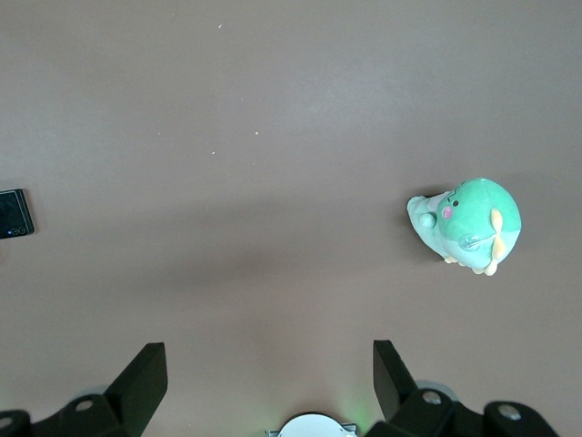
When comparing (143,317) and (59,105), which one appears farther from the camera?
(143,317)

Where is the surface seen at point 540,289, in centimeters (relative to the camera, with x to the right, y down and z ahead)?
(46.1, 12.9, 65.0)

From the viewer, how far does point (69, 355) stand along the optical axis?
697 mm

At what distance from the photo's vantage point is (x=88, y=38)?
57.3 cm

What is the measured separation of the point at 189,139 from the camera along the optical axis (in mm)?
604

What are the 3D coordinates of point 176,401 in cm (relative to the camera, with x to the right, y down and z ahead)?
(-23.8, 37.0, 71.4)

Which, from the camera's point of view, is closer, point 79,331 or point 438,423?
point 438,423

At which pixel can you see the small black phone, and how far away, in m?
(15, 214), 0.625 m

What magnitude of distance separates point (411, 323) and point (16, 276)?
75.7 centimetres

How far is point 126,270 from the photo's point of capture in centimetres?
65.7

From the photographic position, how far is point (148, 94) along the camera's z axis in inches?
23.22

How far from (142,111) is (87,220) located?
224 millimetres

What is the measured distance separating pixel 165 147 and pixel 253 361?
43.9cm

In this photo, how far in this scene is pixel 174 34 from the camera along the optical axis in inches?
22.41

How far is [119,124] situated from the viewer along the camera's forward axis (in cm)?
60.1

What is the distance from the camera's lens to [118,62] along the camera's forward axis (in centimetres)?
58.0

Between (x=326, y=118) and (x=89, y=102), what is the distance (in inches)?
15.87

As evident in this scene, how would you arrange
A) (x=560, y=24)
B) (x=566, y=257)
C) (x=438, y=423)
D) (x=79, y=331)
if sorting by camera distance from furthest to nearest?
(x=79, y=331) → (x=566, y=257) → (x=560, y=24) → (x=438, y=423)
